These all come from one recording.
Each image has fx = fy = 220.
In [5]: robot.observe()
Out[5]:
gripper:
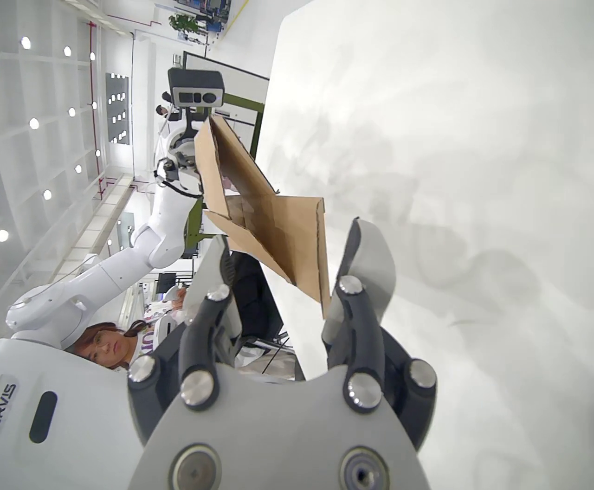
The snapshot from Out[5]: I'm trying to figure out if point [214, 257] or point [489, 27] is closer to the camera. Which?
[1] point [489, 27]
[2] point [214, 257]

2

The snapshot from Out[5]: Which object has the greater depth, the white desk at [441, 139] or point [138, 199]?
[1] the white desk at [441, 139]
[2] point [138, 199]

2

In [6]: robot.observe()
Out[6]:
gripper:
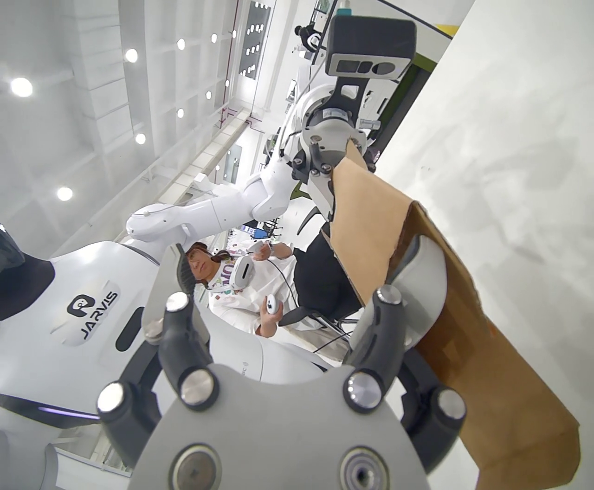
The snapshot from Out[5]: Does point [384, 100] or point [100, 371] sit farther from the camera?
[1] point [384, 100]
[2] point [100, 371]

2

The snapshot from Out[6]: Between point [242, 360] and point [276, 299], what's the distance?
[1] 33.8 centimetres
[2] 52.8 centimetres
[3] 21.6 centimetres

2

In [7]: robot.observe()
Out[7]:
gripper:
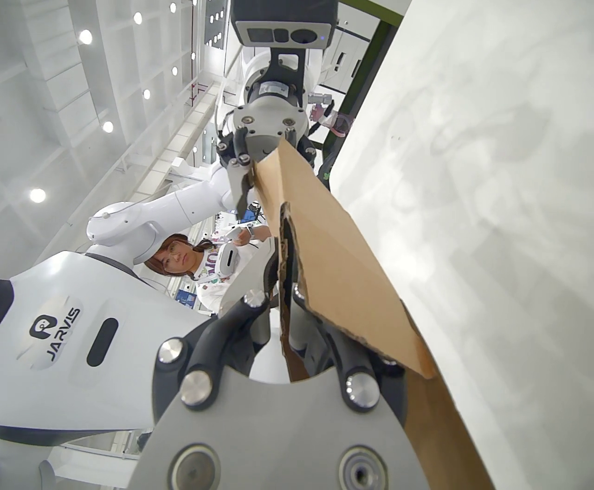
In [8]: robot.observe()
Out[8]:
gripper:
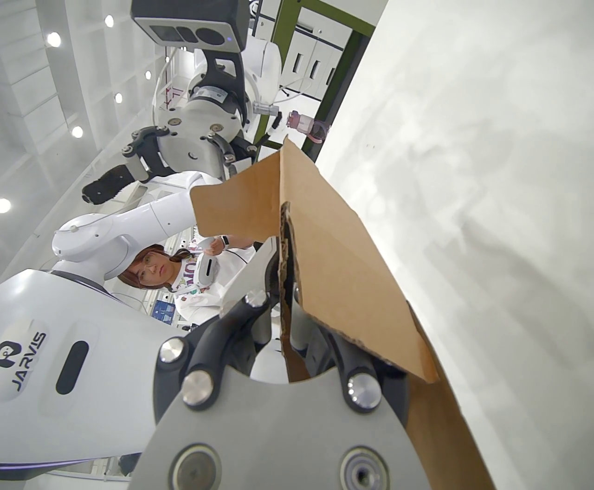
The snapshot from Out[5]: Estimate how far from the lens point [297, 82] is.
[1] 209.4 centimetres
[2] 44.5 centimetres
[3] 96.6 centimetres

2

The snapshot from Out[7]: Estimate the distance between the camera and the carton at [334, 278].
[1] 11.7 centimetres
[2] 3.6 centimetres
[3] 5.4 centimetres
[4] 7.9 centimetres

4

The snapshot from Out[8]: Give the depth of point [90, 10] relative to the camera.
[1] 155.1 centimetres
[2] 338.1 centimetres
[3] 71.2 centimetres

2

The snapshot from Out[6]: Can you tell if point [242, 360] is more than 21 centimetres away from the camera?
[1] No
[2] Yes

2

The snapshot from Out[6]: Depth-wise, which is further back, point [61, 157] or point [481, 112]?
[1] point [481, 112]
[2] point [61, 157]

2

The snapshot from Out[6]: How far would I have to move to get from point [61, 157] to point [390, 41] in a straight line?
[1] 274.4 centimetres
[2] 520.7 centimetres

2

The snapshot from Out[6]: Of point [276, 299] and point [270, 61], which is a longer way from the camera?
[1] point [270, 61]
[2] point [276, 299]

1

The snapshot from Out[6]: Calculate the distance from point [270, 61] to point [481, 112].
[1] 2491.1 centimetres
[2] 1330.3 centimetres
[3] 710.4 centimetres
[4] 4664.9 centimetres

3

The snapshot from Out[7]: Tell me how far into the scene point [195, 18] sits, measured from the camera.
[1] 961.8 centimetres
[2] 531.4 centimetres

2

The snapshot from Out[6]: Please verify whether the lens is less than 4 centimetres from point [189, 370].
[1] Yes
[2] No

2

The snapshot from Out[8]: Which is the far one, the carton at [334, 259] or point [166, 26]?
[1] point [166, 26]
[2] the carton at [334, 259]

1

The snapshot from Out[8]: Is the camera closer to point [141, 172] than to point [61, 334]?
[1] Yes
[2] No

1

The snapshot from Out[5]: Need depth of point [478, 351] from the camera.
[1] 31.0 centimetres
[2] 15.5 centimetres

2

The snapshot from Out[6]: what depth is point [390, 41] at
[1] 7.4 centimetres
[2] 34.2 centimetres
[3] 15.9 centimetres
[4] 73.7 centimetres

3

